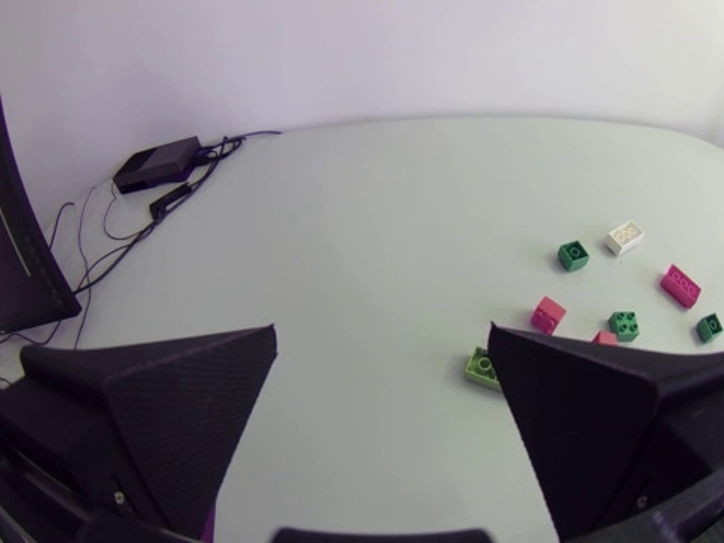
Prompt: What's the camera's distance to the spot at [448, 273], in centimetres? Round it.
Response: 42 cm

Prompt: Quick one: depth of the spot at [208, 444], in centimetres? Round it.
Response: 7 cm

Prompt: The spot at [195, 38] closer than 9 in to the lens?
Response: No

